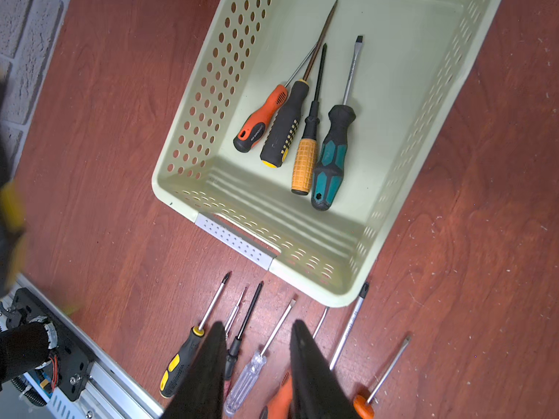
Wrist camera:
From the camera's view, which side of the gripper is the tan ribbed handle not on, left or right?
left
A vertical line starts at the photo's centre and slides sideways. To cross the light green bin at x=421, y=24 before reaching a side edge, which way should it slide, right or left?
right
